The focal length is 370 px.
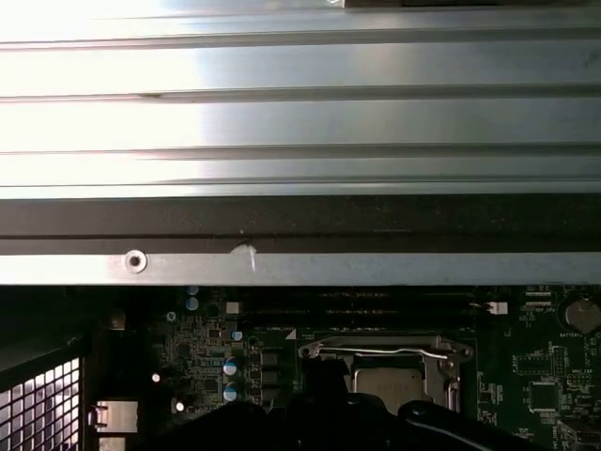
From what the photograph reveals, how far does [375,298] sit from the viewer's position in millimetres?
221

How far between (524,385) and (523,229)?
19.1cm

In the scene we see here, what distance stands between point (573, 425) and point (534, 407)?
0.067ft

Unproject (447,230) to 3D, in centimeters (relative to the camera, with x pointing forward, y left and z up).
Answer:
(7.5, -3.0, 0.0)

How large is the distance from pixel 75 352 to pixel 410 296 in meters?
0.184

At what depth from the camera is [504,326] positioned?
21.9 cm

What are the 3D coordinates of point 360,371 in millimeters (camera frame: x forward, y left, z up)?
(214, -34, -81)

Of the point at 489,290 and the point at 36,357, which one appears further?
the point at 489,290

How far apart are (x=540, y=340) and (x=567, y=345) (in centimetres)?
1.6

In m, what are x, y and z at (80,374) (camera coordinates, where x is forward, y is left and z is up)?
(0.190, 0.114, -0.075)

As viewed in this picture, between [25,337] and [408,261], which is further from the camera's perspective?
[25,337]

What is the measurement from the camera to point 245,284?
77mm

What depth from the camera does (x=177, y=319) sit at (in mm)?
227

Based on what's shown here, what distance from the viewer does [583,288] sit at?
8.53 inches

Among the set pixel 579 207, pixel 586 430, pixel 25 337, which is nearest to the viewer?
pixel 579 207

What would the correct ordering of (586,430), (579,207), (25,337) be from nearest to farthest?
(579,207)
(25,337)
(586,430)

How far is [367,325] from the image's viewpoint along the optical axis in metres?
0.221

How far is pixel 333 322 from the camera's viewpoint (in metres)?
0.222

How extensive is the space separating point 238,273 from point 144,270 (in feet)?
0.066

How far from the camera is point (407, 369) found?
213 mm

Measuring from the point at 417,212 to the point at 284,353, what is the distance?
17.1 cm

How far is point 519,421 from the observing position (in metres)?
0.216
